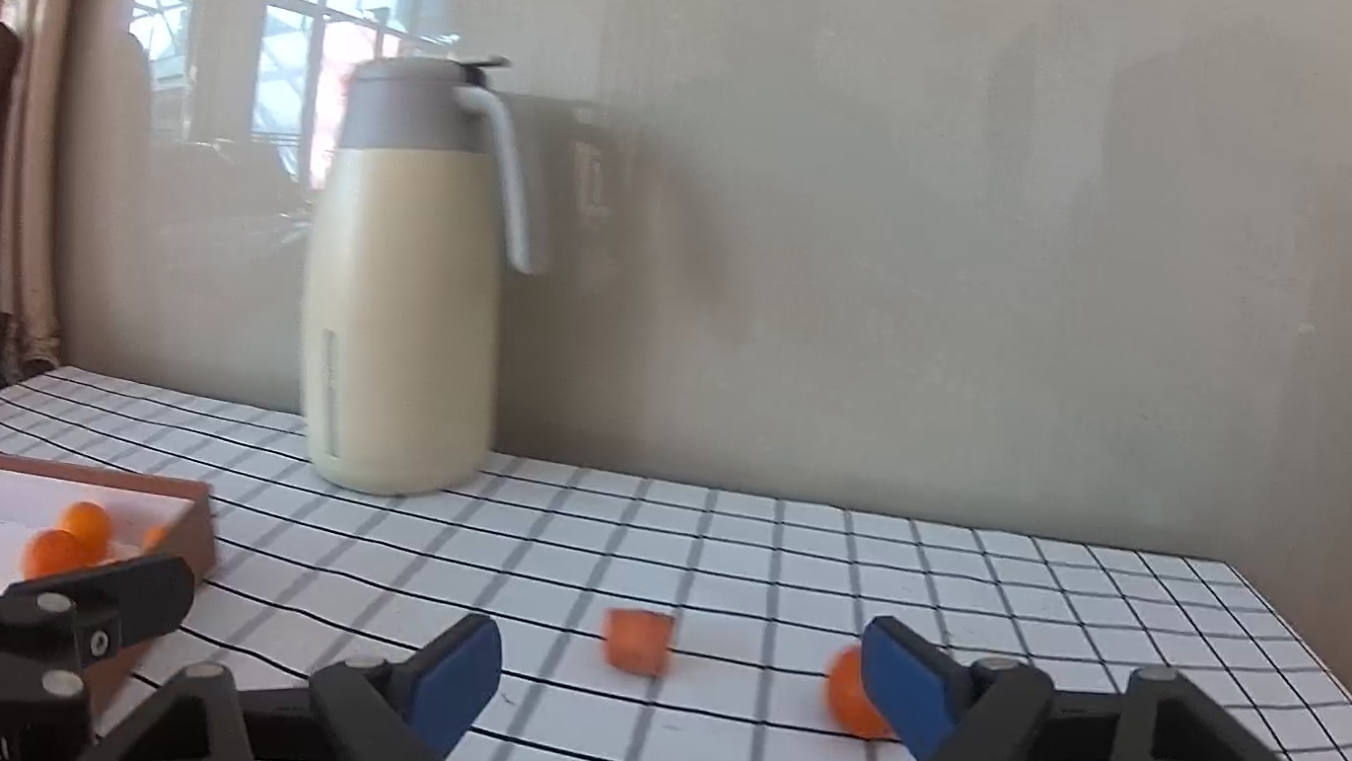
**the orange chunk, width
Use cm. A rough figure will do.**
3

**quick check: the worktop or the box closer to cam?**
box

